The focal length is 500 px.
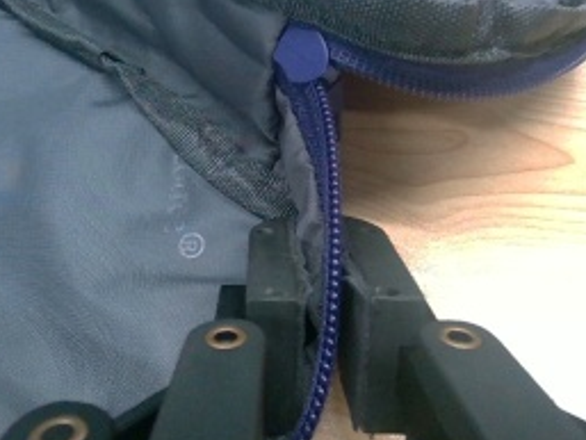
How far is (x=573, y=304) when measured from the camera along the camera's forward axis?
0.365 feet

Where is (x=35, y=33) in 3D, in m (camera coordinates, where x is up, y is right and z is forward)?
(0.063, -0.087, 0.164)

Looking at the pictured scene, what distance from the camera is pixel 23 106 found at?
144mm

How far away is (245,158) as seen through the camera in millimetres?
111

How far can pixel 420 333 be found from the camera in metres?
0.07

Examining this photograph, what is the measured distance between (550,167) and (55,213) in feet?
0.40

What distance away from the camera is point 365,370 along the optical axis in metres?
0.07

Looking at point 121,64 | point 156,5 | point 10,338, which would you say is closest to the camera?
point 10,338

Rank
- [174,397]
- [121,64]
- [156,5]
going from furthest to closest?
[121,64] > [156,5] > [174,397]

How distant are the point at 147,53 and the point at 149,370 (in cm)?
8.8

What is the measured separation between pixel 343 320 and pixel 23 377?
61 mm

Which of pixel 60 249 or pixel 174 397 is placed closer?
pixel 174 397

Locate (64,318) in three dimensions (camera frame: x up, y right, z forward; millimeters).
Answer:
(-19, -45, 95)

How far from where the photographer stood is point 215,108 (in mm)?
119

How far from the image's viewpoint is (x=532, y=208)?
0.404 ft

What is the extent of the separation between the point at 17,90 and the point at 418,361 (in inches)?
5.68

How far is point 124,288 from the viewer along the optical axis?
0.318ft

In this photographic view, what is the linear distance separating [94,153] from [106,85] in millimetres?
31

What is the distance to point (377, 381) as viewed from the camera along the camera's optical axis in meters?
0.07

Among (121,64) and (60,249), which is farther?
(121,64)

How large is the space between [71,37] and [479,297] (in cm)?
14.1

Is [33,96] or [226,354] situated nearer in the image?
[226,354]

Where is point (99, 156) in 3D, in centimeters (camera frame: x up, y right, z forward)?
(1.6, -4.9, 12.3)
